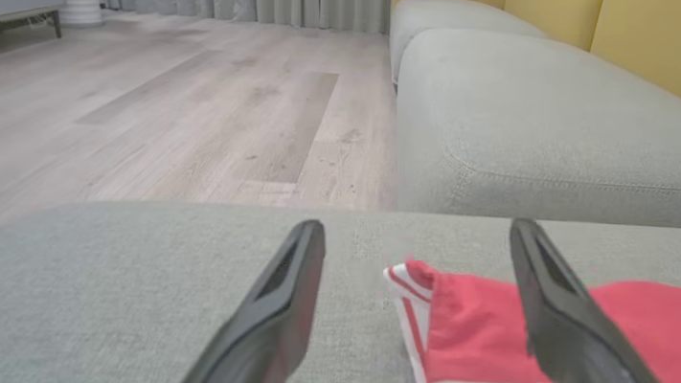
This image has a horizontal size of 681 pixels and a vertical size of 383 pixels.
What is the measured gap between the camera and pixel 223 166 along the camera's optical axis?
50.58 inches

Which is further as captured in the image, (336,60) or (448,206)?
(336,60)

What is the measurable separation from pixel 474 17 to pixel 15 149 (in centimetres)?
154.0

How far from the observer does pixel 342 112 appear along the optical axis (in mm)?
1738

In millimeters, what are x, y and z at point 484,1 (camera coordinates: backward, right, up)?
(-2489, 783, 1047)

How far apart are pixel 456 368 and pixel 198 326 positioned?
13.0cm

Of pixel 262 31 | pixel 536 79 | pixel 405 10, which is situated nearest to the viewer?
pixel 536 79

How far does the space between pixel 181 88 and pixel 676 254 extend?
6.051 feet

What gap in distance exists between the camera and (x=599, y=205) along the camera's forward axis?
0.507 meters

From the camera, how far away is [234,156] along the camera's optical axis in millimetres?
1346

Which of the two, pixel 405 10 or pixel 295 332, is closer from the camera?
pixel 295 332

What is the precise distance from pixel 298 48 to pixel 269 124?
50.03 inches

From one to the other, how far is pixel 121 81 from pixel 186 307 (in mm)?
1897

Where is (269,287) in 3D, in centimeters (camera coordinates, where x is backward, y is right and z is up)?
(-8.8, -1.3, -1.7)

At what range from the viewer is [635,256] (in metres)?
0.301

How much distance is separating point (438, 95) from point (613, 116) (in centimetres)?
28.1

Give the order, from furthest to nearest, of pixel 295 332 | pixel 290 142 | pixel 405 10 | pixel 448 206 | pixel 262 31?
pixel 262 31
pixel 405 10
pixel 290 142
pixel 448 206
pixel 295 332

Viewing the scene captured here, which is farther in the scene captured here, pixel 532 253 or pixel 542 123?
pixel 542 123

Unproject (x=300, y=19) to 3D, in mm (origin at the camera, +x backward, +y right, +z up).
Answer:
(-3415, -277, 1221)

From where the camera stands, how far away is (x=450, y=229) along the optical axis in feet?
1.113

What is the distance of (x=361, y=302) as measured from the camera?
25.6 centimetres

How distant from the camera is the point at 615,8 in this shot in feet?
4.127

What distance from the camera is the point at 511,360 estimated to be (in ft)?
0.592
